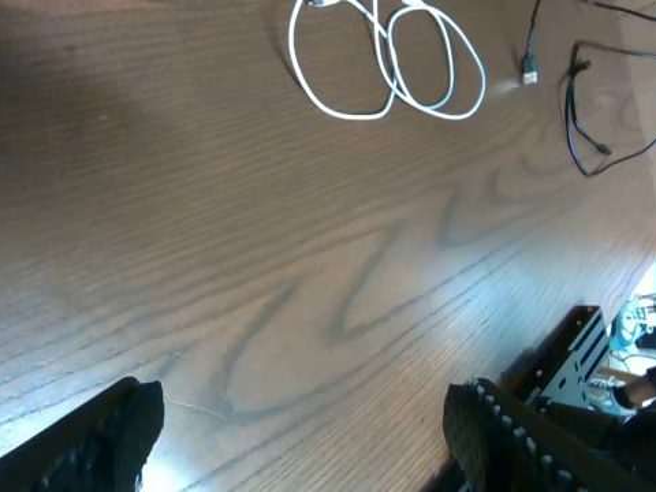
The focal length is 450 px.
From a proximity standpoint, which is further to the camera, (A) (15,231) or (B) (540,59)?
(B) (540,59)

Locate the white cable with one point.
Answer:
(386, 62)

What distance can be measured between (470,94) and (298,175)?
234mm

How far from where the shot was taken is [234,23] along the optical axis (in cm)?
27.3

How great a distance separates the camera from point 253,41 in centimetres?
28.1

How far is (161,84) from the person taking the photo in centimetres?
24.1

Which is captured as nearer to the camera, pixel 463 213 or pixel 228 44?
pixel 228 44

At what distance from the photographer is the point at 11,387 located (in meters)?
0.187

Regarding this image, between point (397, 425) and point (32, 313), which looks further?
point (397, 425)

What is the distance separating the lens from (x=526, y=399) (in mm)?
425

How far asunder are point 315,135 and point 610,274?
0.530 m

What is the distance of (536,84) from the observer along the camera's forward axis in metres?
0.528

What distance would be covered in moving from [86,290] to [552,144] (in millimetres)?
533

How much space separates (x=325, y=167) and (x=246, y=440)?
18.4cm

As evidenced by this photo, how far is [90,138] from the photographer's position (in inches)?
8.47

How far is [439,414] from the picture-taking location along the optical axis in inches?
14.71

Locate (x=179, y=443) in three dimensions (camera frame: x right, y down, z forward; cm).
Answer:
(-8.0, 10.6, 23.4)

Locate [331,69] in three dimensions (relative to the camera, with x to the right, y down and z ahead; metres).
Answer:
(0.002, -0.129, 0.323)

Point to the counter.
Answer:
[140, 246]
